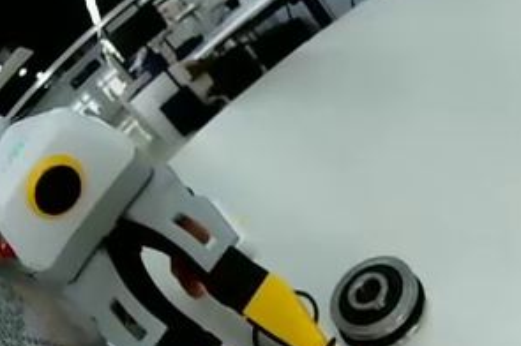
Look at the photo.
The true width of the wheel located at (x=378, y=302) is 4.2 centimetres.
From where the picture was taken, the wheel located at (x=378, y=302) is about 15.3 centimetres away.
